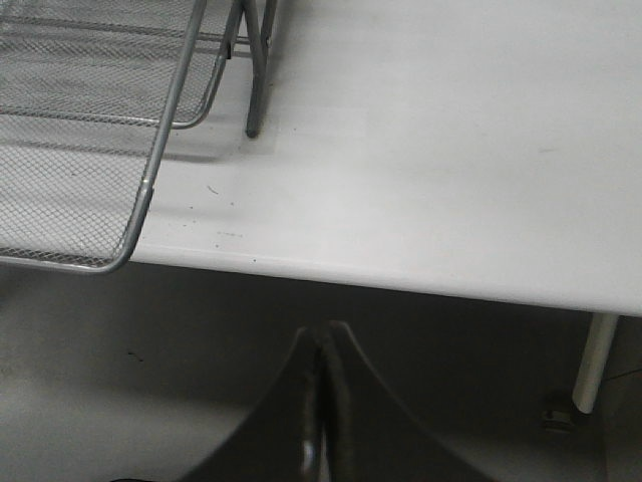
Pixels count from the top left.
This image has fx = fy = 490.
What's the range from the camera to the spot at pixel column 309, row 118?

~42.5 centimetres.

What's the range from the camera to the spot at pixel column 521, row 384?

~95.8 centimetres.

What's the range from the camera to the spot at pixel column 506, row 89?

~42.9 centimetres.

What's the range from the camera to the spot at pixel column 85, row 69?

~44.3 centimetres.

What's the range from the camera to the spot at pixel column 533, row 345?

~97.9 centimetres.

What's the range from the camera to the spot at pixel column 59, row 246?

~38.7 centimetres.

